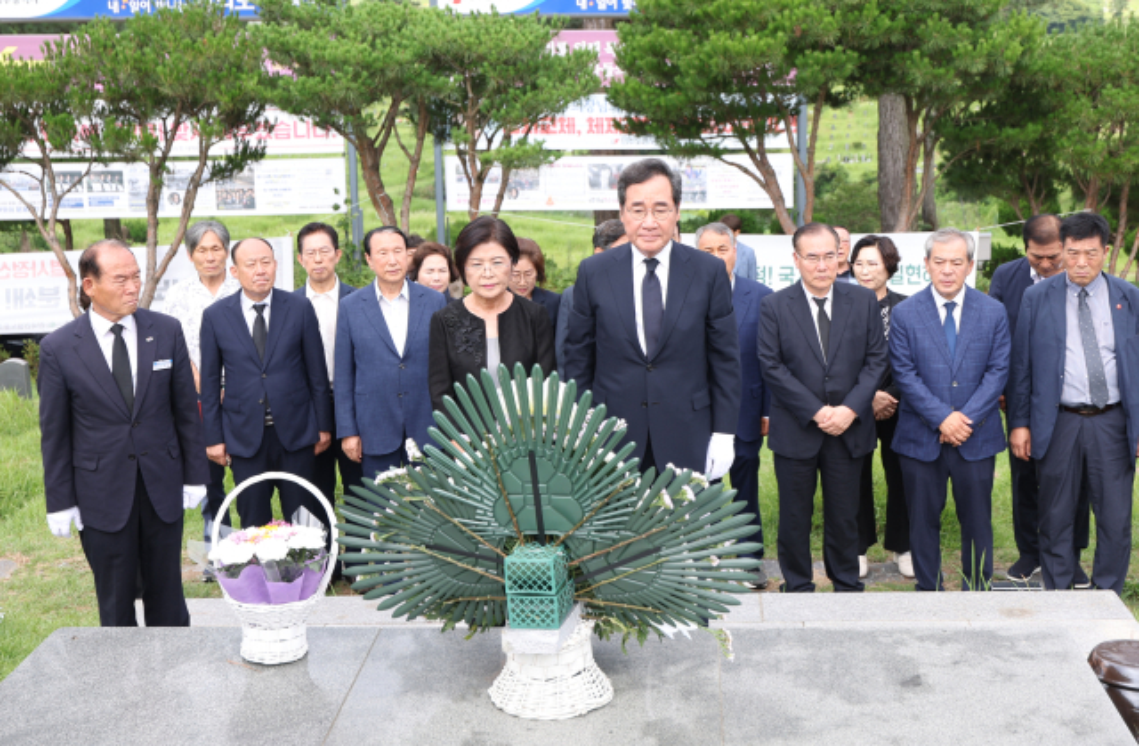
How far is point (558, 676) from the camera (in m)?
2.23
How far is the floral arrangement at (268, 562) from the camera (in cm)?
251.0
